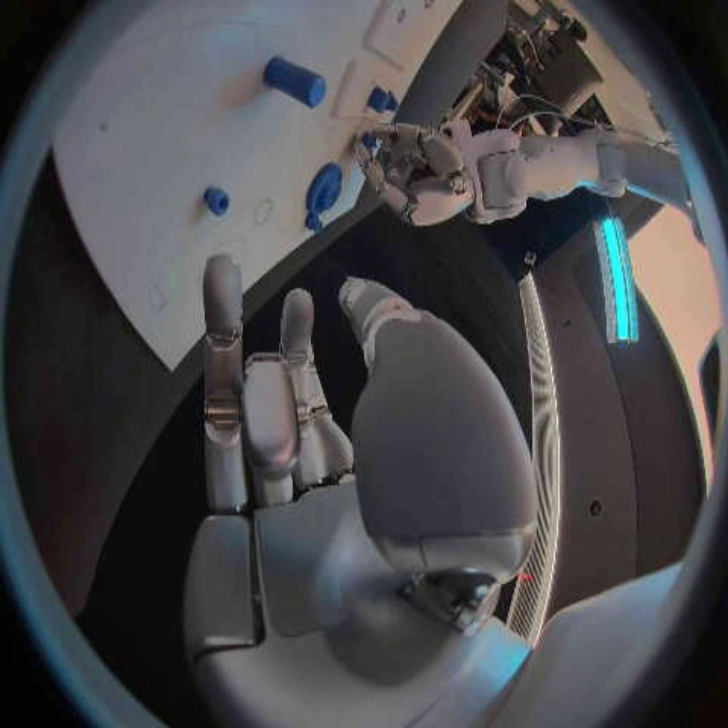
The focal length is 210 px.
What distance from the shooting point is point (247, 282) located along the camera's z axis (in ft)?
0.74

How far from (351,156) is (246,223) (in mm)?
177

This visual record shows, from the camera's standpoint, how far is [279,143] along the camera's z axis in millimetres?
121

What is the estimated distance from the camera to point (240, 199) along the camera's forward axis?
128 mm

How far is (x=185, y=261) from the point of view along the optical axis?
113 mm

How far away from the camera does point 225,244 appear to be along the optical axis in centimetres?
14.6

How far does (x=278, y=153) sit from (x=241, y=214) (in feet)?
0.17

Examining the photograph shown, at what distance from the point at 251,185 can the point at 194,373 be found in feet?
0.71

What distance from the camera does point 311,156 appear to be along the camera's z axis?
16.9 cm

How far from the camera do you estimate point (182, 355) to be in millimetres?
173

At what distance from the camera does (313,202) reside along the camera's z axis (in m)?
0.22

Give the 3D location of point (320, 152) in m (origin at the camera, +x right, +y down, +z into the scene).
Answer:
(-0.042, -0.182, 0.175)

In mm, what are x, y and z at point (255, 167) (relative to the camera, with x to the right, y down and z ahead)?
(-80, -121, 118)

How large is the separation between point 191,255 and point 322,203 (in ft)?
0.58

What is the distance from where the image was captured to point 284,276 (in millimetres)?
361

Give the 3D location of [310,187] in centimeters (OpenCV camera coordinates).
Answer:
(-5.9, -17.0, 20.9)
